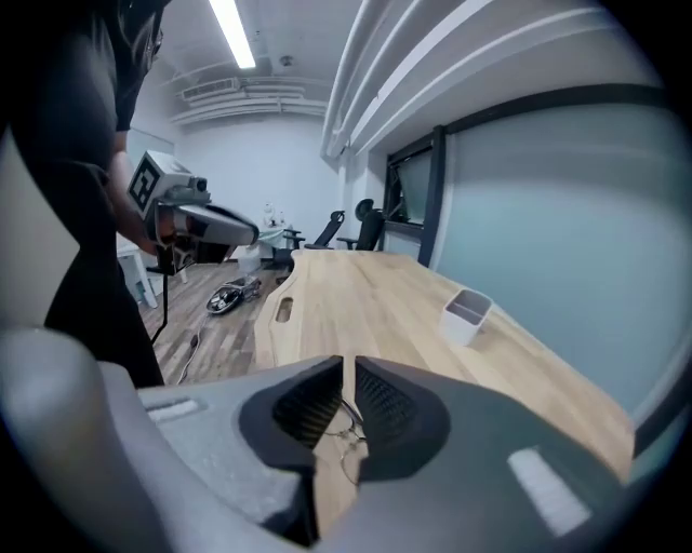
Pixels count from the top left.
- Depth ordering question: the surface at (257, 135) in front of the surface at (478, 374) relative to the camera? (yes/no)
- No.
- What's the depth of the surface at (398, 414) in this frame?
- 63 mm.
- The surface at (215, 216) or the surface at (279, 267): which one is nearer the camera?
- The surface at (215, 216).
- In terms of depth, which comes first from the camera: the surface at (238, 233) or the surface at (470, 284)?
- The surface at (238, 233).
